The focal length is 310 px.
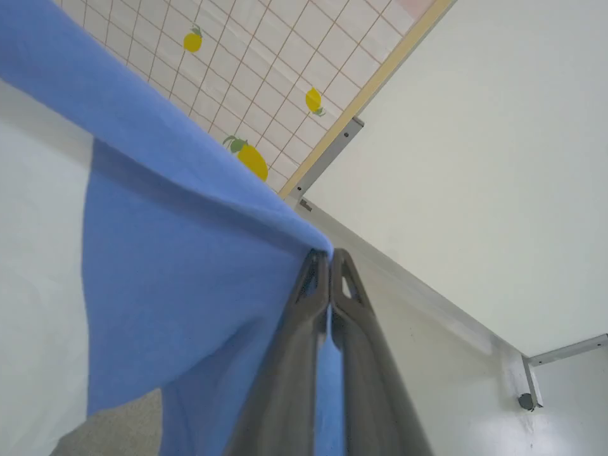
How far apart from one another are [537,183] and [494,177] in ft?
0.289

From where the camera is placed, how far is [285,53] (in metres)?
0.545

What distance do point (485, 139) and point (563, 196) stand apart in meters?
0.218

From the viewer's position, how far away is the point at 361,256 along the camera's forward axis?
984mm

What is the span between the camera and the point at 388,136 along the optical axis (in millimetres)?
753

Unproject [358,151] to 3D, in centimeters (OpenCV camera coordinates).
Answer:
(14.3, -19.9, 81.7)

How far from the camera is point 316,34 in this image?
0.513 m

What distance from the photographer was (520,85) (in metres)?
0.585

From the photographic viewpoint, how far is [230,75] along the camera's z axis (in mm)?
597

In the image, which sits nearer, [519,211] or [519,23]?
[519,23]

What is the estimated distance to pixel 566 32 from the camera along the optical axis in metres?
0.507

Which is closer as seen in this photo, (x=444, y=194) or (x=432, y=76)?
(x=432, y=76)

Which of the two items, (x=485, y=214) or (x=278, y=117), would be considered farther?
(x=485, y=214)

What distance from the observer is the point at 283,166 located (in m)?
0.704

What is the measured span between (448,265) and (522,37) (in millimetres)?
584

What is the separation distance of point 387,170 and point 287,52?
39.5 cm

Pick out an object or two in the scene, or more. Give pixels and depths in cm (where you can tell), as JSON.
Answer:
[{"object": "plain white wall", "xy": [512, 158], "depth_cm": 67.9}, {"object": "garment", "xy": [164, 272]}]

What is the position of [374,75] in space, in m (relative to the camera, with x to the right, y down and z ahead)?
(0.122, -0.263, 0.534)
